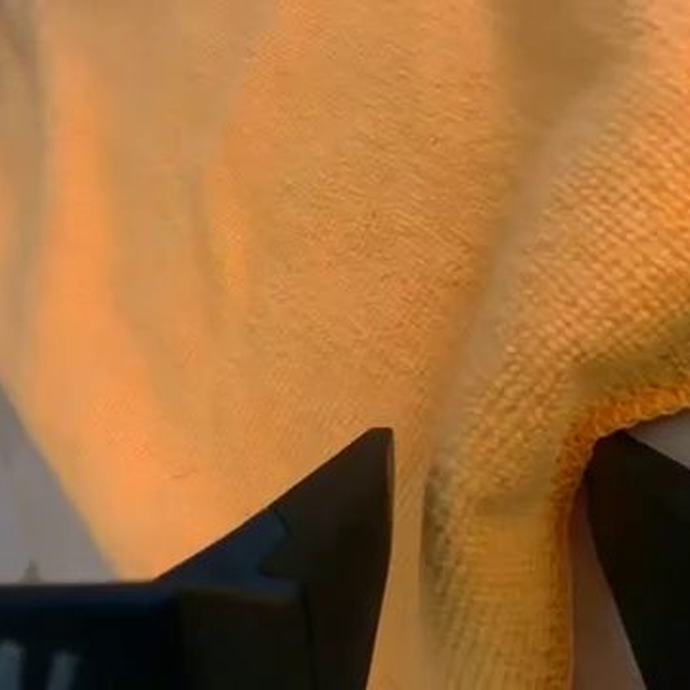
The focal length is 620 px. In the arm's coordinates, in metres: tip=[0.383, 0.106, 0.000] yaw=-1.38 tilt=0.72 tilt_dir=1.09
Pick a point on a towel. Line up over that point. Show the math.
Towel: pixel (276, 209)
Spot straight below the gripper: (497, 453)
Error right in the image ~ -0.063 m
Error up in the image ~ 0.055 m
Image right, in the arm's axes = (cos(yaw), sin(yaw)) = (cos(-1.38), sin(-1.38)) = (0.190, -0.982)
Image up, in the arm's axes = (-sin(yaw), cos(yaw)) = (0.982, 0.190)
Move = error right * image right + error up * image up = -0.063 * (0.190, -0.982) + 0.055 * (0.982, 0.190) = (0.042, 0.072) m
Goal = tip + move = (0.383, 0.106) + (0.042, 0.072) = (0.425, 0.178) m
Distance to move = sqrt(0.042**2 + 0.072**2) = 0.083 m
Lined up to begin with (within 0.02 m)? 0.083 >= 0.02, so no
